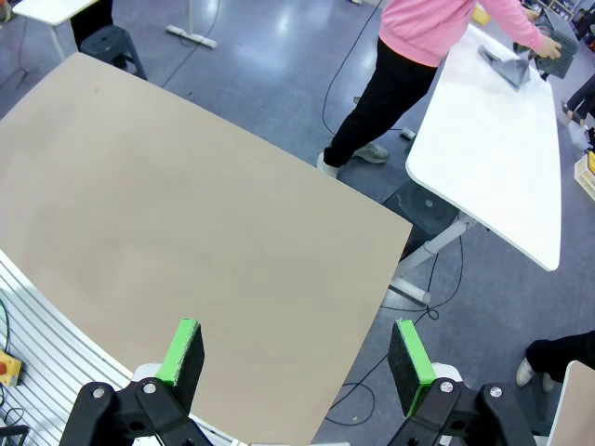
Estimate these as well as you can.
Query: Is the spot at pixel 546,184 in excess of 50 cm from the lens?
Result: yes
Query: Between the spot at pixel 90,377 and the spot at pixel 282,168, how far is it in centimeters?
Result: I get 68.4 cm.
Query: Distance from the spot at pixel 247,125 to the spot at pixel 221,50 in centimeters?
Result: approx 77.2 cm
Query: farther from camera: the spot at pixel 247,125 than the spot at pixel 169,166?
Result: yes
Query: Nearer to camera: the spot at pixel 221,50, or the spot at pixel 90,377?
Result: Going with the spot at pixel 90,377.
